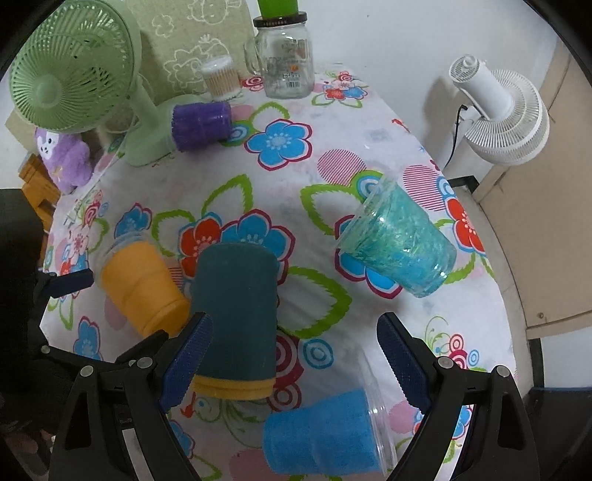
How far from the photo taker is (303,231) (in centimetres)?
21.1

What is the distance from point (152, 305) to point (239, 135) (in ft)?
0.782

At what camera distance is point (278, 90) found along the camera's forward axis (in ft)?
0.923

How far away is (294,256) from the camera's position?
203mm

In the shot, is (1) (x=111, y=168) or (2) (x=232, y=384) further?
(1) (x=111, y=168)

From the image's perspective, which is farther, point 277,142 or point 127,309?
point 277,142

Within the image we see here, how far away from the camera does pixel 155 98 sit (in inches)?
12.43

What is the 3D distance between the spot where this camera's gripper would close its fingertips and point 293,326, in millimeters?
57

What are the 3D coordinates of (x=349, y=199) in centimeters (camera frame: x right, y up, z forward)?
(5.5, 5.3, 21.8)

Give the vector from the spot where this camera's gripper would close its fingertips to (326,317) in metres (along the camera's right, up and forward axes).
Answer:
(0.025, -0.016, 0.052)

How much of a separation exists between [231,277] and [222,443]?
160 millimetres

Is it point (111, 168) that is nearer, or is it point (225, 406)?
point (225, 406)

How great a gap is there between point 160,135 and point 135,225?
153 millimetres

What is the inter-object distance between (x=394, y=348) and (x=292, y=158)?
0.222 metres

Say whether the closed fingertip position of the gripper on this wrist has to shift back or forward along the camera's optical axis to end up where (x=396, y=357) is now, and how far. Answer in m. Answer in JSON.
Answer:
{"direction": "back", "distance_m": 0.040}

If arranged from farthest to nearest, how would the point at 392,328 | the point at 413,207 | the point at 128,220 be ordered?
the point at 128,220 > the point at 413,207 > the point at 392,328

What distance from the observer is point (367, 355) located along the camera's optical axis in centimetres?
16.6

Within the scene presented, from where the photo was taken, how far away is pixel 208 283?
0.149m

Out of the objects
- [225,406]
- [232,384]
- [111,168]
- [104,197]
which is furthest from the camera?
[111,168]

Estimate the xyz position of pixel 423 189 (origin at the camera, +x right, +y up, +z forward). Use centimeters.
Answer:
(14.3, 7.1, 21.5)

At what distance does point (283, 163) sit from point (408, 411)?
11.06 inches

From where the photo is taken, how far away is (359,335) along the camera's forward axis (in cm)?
17.2

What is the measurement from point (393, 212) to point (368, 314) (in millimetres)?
88

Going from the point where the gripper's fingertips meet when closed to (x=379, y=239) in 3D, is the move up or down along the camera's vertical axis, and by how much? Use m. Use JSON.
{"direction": "up", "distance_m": 0.046}

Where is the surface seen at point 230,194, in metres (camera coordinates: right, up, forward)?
(-0.069, 0.065, 0.237)

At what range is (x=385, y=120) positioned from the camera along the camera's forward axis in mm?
260

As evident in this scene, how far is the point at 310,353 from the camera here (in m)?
0.172
